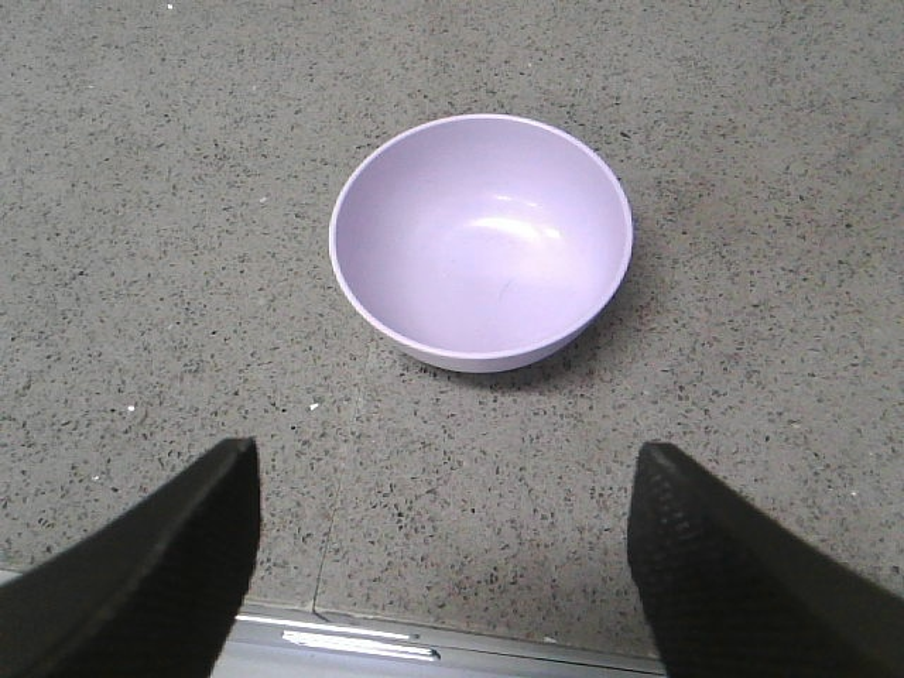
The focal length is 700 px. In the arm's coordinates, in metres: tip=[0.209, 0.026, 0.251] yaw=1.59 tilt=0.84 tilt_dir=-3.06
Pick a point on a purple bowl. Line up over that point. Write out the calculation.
Purple bowl: pixel (482, 232)
Where the gripper would land: (465, 598)
Gap right in the picture ≈ 0.008 m
Gap up in the picture ≈ 0.175 m
Picture right, in the arm's axes = (cos(yaw), sin(yaw)) = (cos(1.59), sin(1.59)) = (-0.019, 1.000)
Picture up, in the arm's axes = (-sin(yaw), cos(yaw)) = (-1.000, -0.019)
Move = gap right * picture right + gap up * picture up = 0.008 * (-0.019, 1.000) + 0.175 * (-1.000, -0.019) = (-0.175, 0.005) m
Goal = tip + move = (0.209, 0.026) + (-0.175, 0.005) = (0.034, 0.031) m
Distance to move = sqrt((-0.175)^2 + 0.005^2) = 0.175 m
Lined up to begin with (within 0.02 m)? 0.175 >= 0.02, so no
